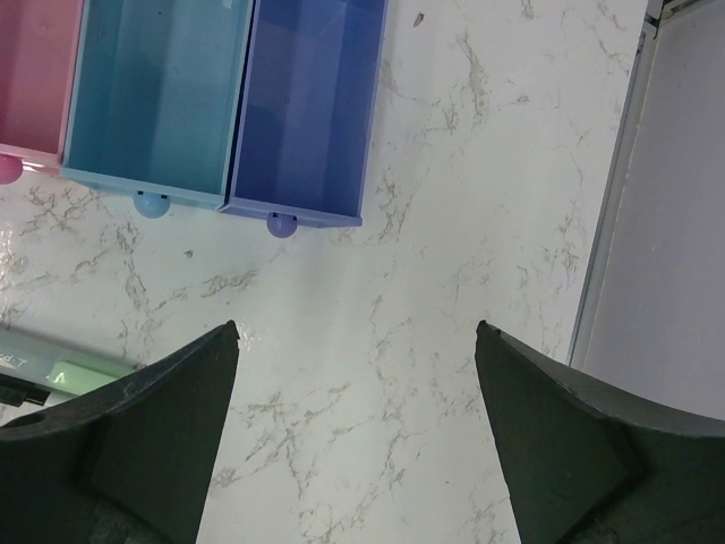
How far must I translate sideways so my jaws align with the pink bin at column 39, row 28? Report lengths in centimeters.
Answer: 18.2 left
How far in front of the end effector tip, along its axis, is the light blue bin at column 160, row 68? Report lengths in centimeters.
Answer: 19.7
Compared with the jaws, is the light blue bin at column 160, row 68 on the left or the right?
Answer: left
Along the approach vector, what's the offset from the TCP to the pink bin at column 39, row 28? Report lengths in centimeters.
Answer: 19.2
